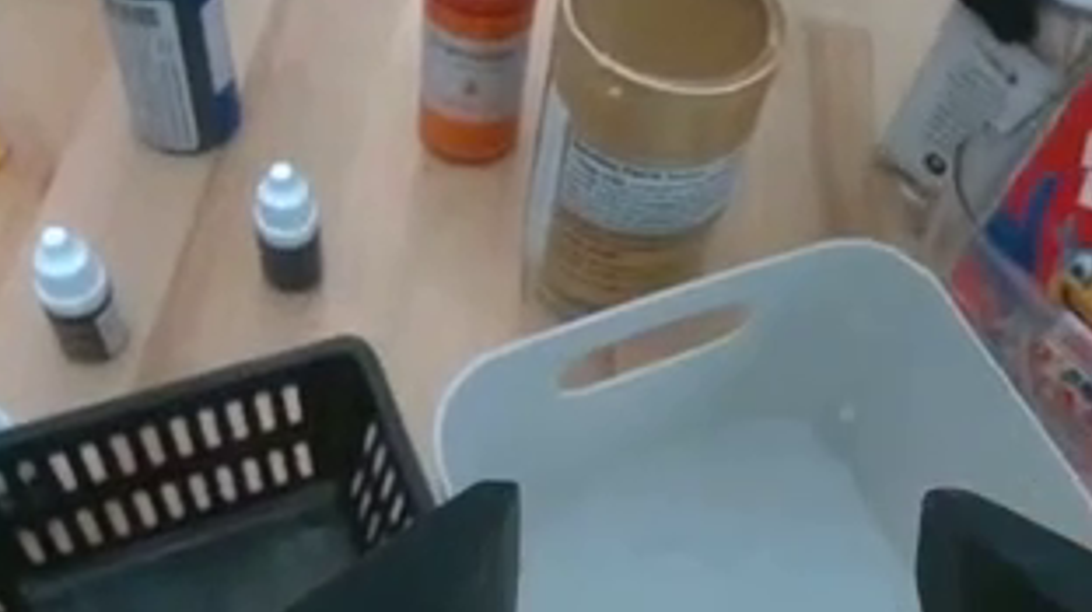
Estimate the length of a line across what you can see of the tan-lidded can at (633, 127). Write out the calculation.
Real span ≈ 5.3 cm
Endpoints: (549, 116), (746, 144)
Apparent span = √((746 - 549)² + (144 - 116)²) = 199 px
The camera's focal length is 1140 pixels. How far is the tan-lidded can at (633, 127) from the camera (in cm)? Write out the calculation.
Depth = focal length × real span / apparent span = 1140 × 5.3 / 199 = 30.4 cm
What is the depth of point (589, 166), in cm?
30.4
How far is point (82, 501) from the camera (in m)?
0.276
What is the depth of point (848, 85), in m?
0.445
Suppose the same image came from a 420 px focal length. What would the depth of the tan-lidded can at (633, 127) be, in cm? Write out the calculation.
Depth = focal length × real span / apparent span = 420 × 5.3 / 199 = 11.2 cm
